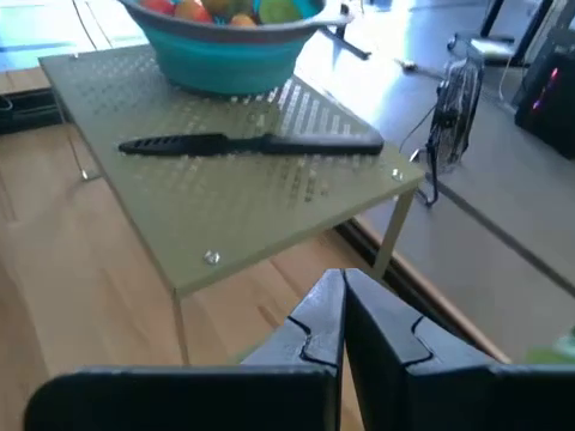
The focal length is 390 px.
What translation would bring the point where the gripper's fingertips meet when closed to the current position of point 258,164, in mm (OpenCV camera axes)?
(-41, -60, 208)

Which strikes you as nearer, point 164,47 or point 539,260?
point 164,47

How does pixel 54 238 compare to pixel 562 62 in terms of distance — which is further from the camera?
pixel 562 62

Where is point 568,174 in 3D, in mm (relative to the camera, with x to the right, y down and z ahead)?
(1708, -251, 2233)

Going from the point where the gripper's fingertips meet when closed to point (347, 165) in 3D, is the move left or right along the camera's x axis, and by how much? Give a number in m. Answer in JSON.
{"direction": "right", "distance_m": 0.035}

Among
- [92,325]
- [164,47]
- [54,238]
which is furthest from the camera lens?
[54,238]

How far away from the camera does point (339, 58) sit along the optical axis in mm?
2957

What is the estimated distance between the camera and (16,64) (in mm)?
2299

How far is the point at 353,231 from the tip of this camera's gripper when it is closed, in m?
0.362

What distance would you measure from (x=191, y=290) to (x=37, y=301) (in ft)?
0.749

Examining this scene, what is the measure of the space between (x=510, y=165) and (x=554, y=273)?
80.1 cm

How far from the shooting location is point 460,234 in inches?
68.73

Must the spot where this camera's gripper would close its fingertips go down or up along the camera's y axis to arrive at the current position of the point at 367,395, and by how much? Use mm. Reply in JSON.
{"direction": "down", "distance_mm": 18}

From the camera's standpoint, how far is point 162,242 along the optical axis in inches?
9.81

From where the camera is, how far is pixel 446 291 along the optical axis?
150.4cm

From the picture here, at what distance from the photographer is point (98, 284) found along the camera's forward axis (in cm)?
39.5

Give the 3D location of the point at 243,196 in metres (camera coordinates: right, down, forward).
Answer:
(-0.032, -0.014, 0.289)

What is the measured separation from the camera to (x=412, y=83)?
9.096 feet

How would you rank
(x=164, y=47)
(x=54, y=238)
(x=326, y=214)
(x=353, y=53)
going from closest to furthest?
(x=326, y=214), (x=164, y=47), (x=54, y=238), (x=353, y=53)

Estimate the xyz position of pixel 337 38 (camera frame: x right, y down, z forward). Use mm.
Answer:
(421, -1486, 3221)

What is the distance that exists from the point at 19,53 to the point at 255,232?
111.22 inches

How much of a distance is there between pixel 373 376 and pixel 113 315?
354 mm

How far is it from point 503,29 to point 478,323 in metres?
3.342

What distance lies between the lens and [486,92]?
114.71 inches

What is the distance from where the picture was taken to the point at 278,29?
31.0cm

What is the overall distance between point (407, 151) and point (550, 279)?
0.947 m
